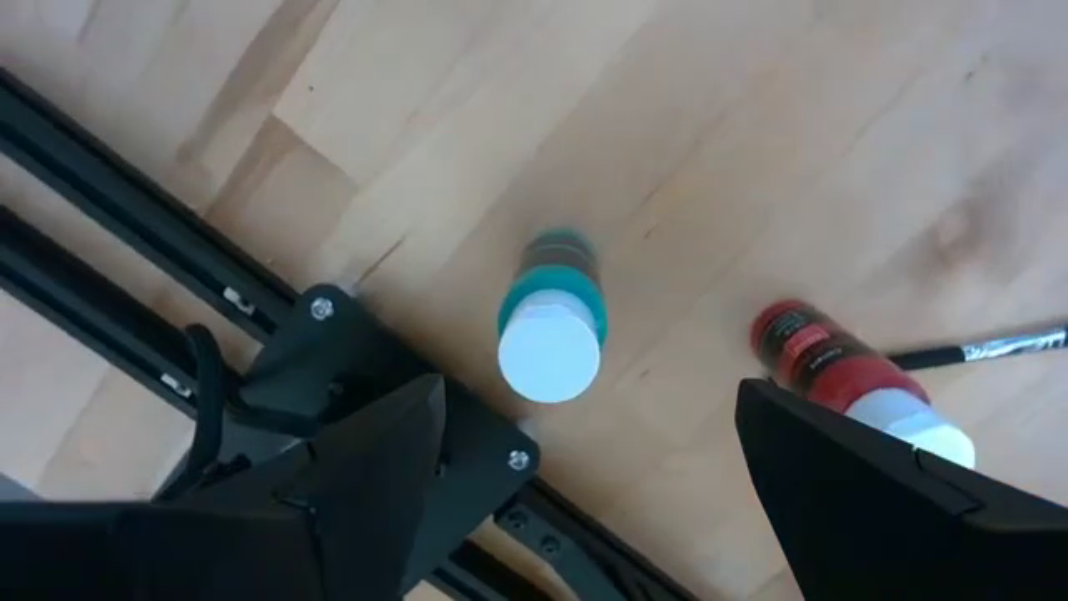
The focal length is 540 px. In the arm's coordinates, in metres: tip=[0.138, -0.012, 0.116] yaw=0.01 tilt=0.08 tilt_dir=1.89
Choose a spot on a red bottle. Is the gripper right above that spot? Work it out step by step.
Red bottle: pixel (835, 371)
Going straight down, the gripper lands at: (581, 344)
Error right in the picture ≈ 0.087 m
Error up in the picture ≈ -0.022 m
Picture right, in the arm's axes = (cos(yaw), sin(yaw)) = (cos(0.01), sin(0.01)) = (1.000, 0.010)
Picture up, in the arm's axes = (-sin(yaw), cos(yaw)) = (-0.010, 1.000)
Move = error right × picture right + error up × picture up = 0.087 × (1.000, 0.010) + (-0.022) × (-0.010, 1.000) = (0.087, -0.021) m
New position = tip + move = (0.138, -0.012) + (0.087, -0.021) = (0.225, -0.033) m
Distance to move = √(0.087² + (-0.021)²) = 0.089 m
Lined up (within 0.02 m)? 0.089 ≥ 0.02, so no
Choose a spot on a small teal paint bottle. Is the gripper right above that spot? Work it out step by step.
Small teal paint bottle: pixel (551, 334)
Going straight down, the gripper lands at: (581, 344)
Error right in the picture ≈ -0.008 m
Error up in the picture ≈ 0.002 m
Picture right, in the arm's axes = (cos(yaw), sin(yaw)) = (cos(0.01), sin(0.01)) = (1.000, 0.010)
Picture up, in the arm's axes = (-sin(yaw), cos(yaw)) = (-0.010, 1.000)
Move = error right × picture right + error up × picture up = -0.008 × (1.000, 0.010) + 0.002 × (-0.010, 1.000) = (-0.008, 0.002) m
New position = tip + move = (0.138, -0.012) + (-0.008, 0.002) = (0.130, -0.010) m
Distance to move = √((-0.008)² + 0.002²) = 0.008 m
Lined up (within 0.02 m)? 0.008 < 0.02, so yes
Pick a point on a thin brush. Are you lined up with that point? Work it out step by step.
Thin brush: pixel (985, 348)
Going straight down, the gripper lands at: (581, 344)
Error right in the picture ≈ 0.183 m
Error up in the picture ≈ -0.035 m
Picture right, in the arm's axes = (cos(yaw), sin(yaw)) = (cos(0.01), sin(0.01)) = (1.000, 0.010)
Picture up, in the arm's axes = (-sin(yaw), cos(yaw)) = (-0.010, 1.000)
Move = error right × picture right + error up × picture up = 0.183 × (1.000, 0.010) + (-0.035) × (-0.010, 1.000) = (0.183, -0.033) m
New position = tip + move = (0.138, -0.012) + (0.183, -0.033) = (0.321, -0.045) m
Distance to move = √(0.183² + (-0.033)²) = 0.186 m
Lined up (within 0.02 m)? 0.186 ≥ 0.02, so no
